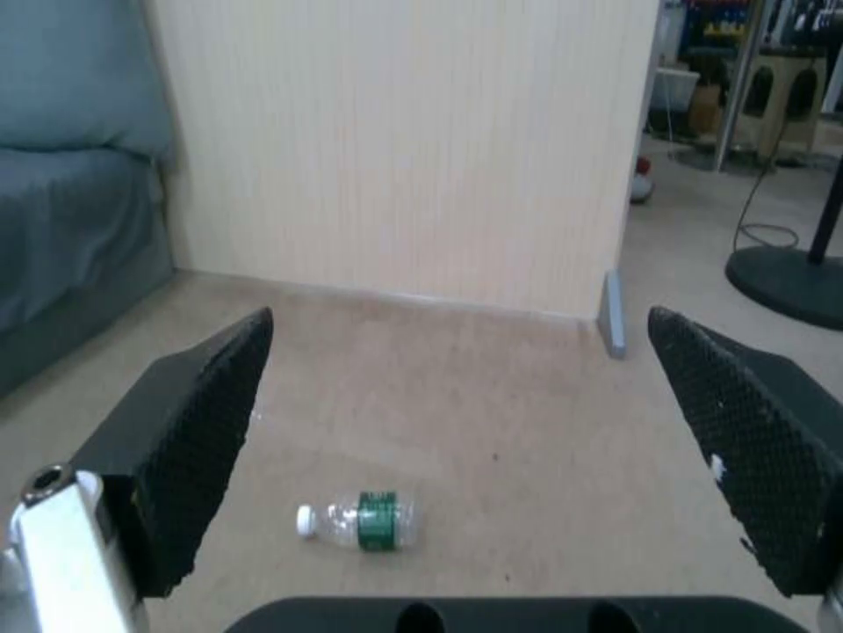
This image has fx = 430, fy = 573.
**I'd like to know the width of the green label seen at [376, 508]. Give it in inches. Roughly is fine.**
2 inches.

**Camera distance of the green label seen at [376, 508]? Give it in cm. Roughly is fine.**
63 centimeters.

